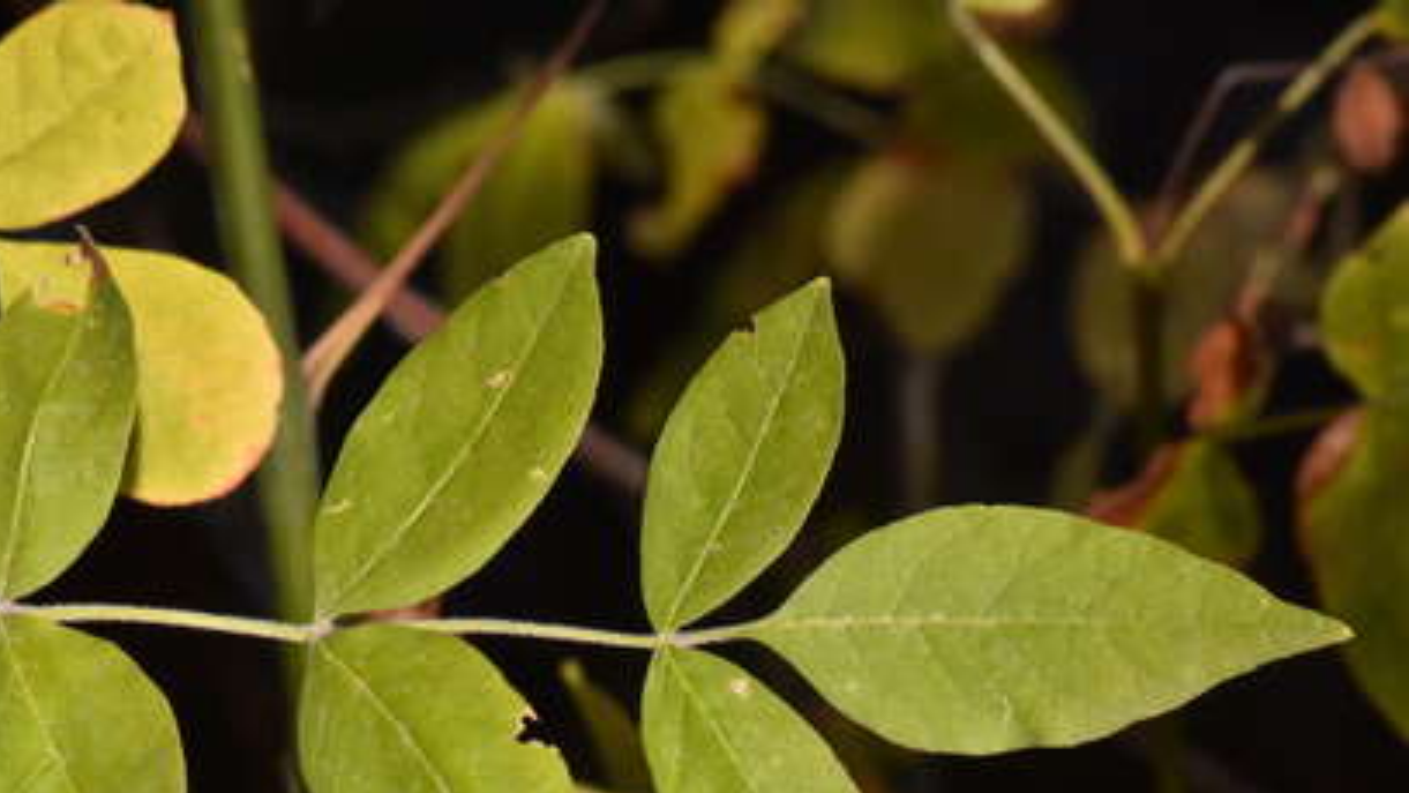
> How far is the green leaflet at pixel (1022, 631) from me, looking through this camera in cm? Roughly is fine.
39
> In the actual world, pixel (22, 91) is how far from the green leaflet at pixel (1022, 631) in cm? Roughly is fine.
13
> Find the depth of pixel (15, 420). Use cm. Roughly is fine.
39
